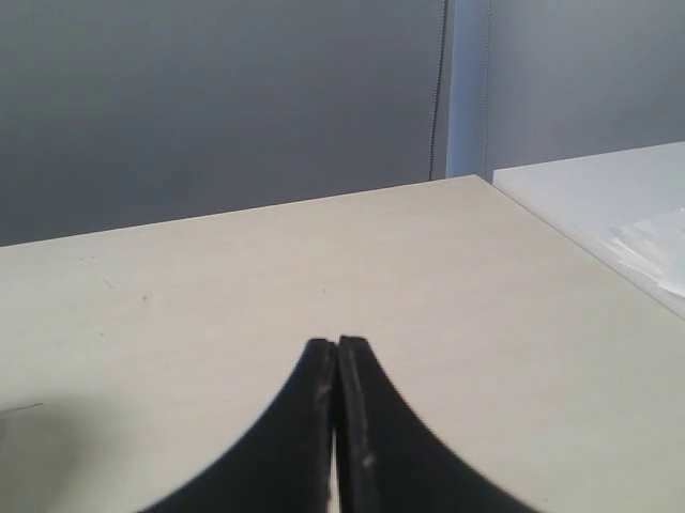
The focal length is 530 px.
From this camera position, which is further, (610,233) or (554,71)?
(554,71)

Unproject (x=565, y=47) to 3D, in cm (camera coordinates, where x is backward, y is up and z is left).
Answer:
(-90.4, 32.0, -38.1)

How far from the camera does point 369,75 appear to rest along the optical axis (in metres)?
0.913

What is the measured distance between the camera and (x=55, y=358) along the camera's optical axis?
17.43 inches

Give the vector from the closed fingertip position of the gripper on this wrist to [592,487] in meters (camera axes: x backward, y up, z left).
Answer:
(-0.186, -0.113, -0.145)

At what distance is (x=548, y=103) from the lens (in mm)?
941

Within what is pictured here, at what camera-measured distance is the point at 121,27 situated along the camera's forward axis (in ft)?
2.550

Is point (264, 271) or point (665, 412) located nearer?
point (665, 412)

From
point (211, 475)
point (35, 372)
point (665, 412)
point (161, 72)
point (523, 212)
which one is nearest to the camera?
point (211, 475)

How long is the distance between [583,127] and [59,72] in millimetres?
886

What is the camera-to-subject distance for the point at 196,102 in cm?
84.9

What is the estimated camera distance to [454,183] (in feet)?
2.328

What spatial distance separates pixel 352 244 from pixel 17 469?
0.353 m

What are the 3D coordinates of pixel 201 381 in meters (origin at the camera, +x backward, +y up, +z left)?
(-0.406, -0.112, 0.107)

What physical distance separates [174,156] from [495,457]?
2.341 feet

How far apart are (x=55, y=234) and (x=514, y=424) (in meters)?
0.800

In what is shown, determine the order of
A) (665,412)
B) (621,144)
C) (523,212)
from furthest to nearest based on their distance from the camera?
1. (621,144)
2. (523,212)
3. (665,412)

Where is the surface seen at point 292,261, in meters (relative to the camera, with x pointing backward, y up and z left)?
(-0.556, -0.027, 0.051)

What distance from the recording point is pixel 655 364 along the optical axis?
0.388 m

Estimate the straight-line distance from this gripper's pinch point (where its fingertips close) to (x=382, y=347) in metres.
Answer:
0.312

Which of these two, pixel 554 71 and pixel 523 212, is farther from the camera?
pixel 554 71

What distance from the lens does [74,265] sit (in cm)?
58.1

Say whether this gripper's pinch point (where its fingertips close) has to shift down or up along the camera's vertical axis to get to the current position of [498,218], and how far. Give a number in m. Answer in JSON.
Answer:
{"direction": "up", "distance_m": 0.051}

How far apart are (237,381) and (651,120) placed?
975 mm

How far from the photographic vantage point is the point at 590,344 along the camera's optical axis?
41.2 cm

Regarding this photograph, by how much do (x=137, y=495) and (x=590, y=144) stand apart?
0.965m

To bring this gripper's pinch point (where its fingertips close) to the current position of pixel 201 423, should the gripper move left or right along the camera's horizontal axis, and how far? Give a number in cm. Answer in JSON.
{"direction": "left", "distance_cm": 9.6}
